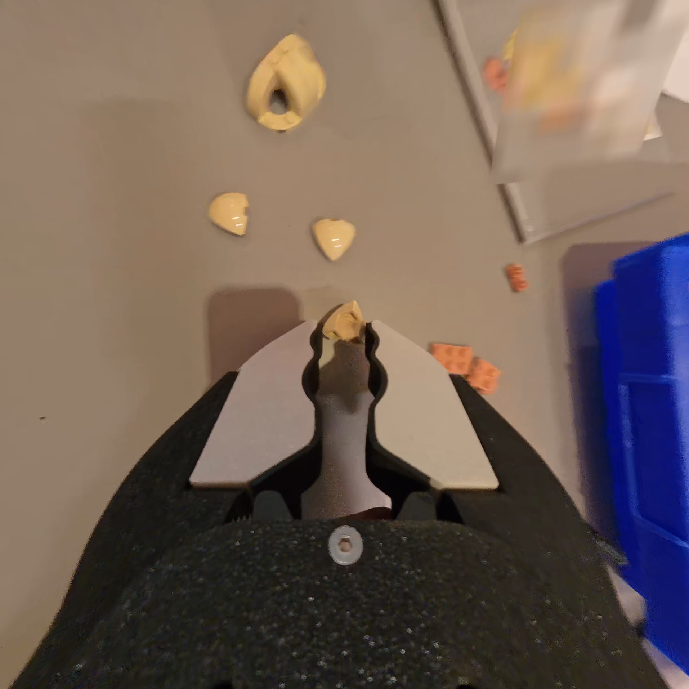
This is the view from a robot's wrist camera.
Which of the larger tan assembly seen at (285, 83) and pixel (584, 634) is the camera farther from? the larger tan assembly seen at (285, 83)
Which of pixel (291, 232) and pixel (303, 632) is the camera farther from? pixel (291, 232)
Which of pixel (397, 432) and pixel (31, 366) is the camera farther from? pixel (31, 366)
Tell me the distance from the viewpoint to pixel (4, 189). I need it in cm. roughly 14.4 cm
